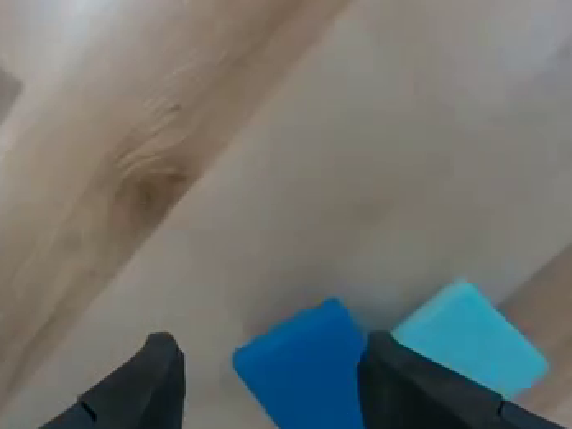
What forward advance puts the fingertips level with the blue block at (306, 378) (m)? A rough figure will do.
0.02 meters.
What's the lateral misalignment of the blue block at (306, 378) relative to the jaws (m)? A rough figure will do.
0.01 meters right.
